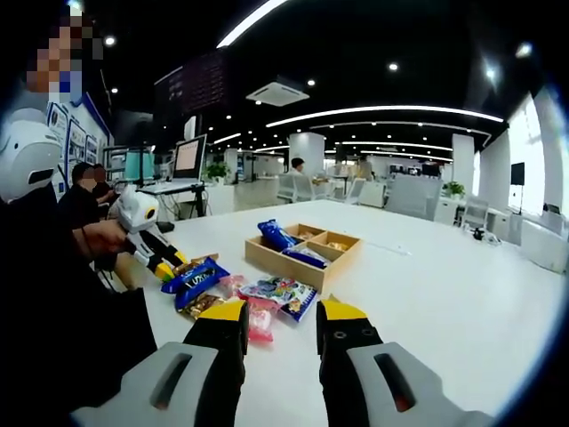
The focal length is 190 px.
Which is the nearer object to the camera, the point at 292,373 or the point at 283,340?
the point at 292,373

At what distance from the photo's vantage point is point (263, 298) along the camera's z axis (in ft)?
0.817

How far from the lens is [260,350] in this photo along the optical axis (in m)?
0.181

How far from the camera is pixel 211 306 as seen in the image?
0.235 m

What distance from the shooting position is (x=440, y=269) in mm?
331

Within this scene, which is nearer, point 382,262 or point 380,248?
point 382,262

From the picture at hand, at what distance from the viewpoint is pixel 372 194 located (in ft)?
16.533

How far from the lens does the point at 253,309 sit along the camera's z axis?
0.750 feet

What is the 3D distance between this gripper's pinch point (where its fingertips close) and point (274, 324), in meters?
0.140

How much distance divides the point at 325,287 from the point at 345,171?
3675 millimetres

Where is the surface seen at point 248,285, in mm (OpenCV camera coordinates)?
(-56, 112, 287)

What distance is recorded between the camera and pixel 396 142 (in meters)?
4.853

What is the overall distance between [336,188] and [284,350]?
379.2cm

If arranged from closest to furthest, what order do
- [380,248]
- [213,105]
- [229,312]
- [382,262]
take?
[229,312] < [382,262] < [380,248] < [213,105]

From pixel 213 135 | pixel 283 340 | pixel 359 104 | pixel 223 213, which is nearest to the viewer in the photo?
pixel 283 340

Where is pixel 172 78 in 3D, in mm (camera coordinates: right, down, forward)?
(-650, -805, 728)

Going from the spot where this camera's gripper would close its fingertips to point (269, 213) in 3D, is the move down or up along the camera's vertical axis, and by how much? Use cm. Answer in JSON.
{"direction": "up", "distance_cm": 6.6}

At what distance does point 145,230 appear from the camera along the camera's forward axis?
0.990 feet

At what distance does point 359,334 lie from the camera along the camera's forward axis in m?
0.064

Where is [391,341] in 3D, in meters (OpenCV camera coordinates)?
(0.144, 0.166, 0.177)

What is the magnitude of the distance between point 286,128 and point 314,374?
19.077ft

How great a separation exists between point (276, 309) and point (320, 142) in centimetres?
573.6

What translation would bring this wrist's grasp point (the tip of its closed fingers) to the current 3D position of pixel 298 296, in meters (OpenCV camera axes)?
(0.011, 0.065, 0.134)

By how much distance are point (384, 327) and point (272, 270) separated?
0.238 m

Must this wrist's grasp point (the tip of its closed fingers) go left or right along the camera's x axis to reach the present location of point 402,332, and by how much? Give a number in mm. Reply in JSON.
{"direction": "right", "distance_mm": 157}

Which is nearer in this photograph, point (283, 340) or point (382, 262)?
point (283, 340)

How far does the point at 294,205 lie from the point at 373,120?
4.740 meters
